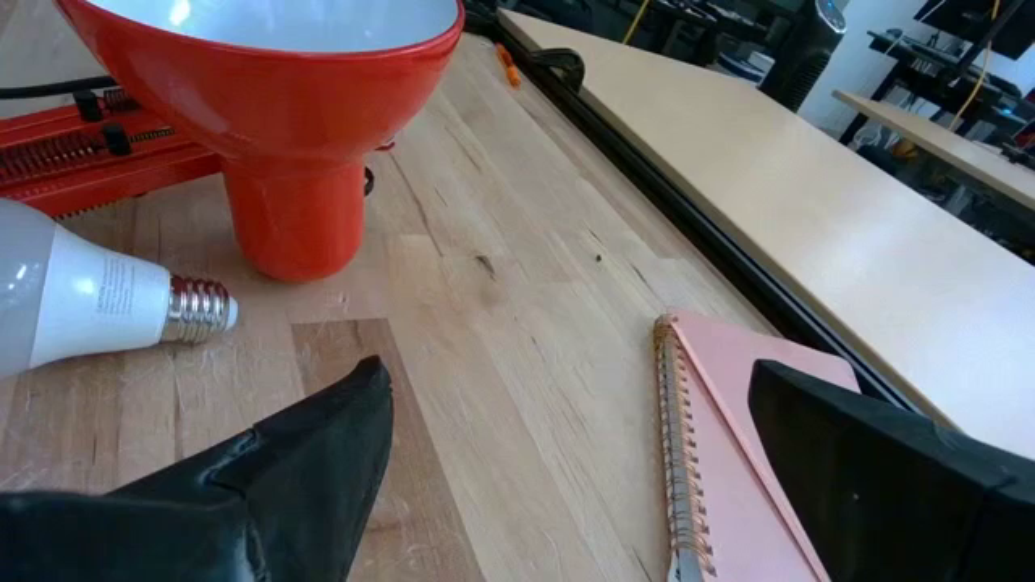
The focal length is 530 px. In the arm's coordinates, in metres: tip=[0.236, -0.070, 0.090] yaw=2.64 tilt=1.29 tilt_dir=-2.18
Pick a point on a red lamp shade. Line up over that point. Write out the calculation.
Red lamp shade: at (288, 80)
Going straight down, the gripper lands: below the image
Offset right in the image: about -0.082 m
Offset up in the image: about 0.069 m
Image right, in the arm's axes = (cos(yaw), sin(yaw)) = (cos(2.64), sin(2.64)) = (-0.877, 0.481)
Image up, in the arm's axes = (-sin(yaw), cos(yaw)) = (-0.481, -0.877)
Move = offset right * image right + offset up * image up = -0.082 * (-0.877, 0.481) + 0.069 * (-0.481, -0.877) = (0.039, -0.100) m
Target = tip + move = (0.236, -0.070) + (0.039, -0.100) = (0.275, -0.170) m
Distance to move = sqrt(0.039^2 + (-0.100)^2) = 0.107 m
Lined up before the move (within 0.02 m)? 0.107 >= 0.02, so no
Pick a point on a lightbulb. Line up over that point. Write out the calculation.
Lightbulb: at (91, 301)
Going straight down, the gripper lands: below the image
Offset right in the image: about -0.131 m
Offset up in the image: about 0.051 m
Image right, in the arm's axes = (cos(yaw), sin(yaw)) = (cos(2.64), sin(2.64)) = (-0.877, 0.481)
Image up, in the arm's axes = (-sin(yaw), cos(yaw)) = (-0.481, -0.877)
Move = offset right * image right + offset up * image up = -0.131 * (-0.877, 0.481) + 0.051 * (-0.481, -0.877) = (0.090, -0.108) m
Target = tip + move = (0.236, -0.070) + (0.090, -0.108) = (0.326, -0.178) m
Distance to move = sqrt(0.090^2 + (-0.108)^2) = 0.141 m
Lined up before the move (within 0.02 m)? 0.141 >= 0.02, so no
